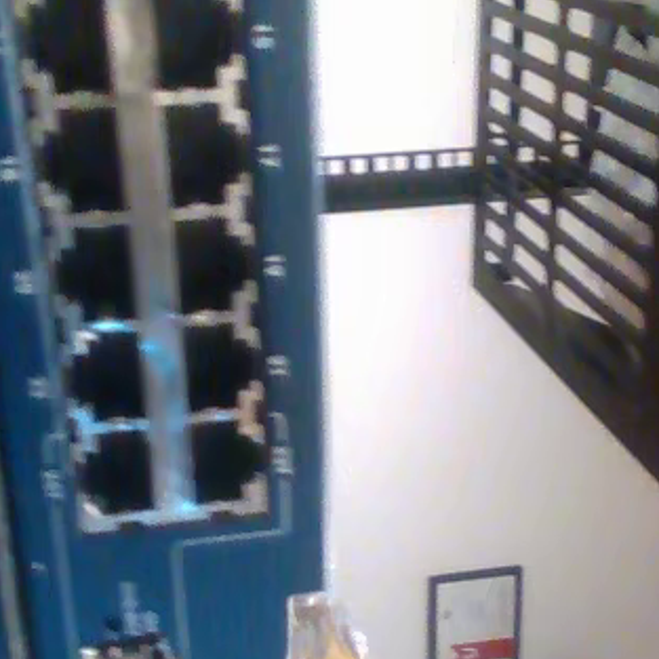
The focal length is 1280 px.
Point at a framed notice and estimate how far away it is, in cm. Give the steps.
Position in the image: (470, 605)
Edge pixels: (428, 623), (521, 623)
Apparent span = 521 - 428 = 93 px
Physical span ≈ 29.4 cm
Distance = focal length · physical span / apparent span = 1280 · 29.4 / 93 = 404.6 cm
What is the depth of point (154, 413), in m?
0.171
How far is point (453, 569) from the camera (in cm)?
371.2
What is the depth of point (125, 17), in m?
0.149
